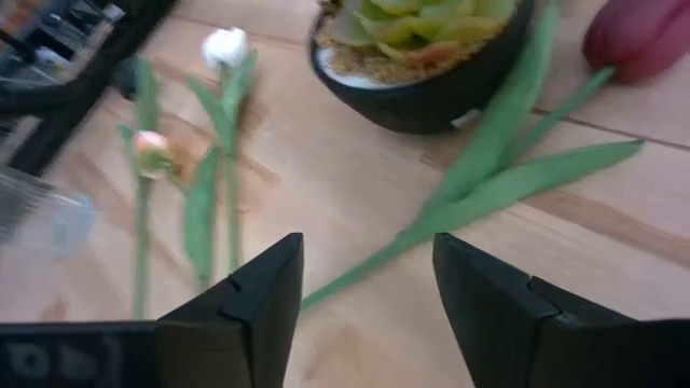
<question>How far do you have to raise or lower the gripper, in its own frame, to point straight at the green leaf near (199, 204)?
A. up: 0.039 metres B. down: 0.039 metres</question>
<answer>B</answer>
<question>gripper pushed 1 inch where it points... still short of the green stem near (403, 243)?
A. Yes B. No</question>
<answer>A</answer>
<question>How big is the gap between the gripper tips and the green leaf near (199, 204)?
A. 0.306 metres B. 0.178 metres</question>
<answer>B</answer>
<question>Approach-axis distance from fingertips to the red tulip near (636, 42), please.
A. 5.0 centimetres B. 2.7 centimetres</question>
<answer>A</answer>
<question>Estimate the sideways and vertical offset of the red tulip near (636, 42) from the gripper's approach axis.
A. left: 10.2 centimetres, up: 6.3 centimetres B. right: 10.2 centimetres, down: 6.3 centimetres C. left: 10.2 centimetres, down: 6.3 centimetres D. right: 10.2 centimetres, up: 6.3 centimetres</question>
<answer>D</answer>
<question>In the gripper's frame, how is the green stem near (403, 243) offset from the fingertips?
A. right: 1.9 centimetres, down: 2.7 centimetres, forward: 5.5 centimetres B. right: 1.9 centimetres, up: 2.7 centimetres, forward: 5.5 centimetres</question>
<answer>A</answer>
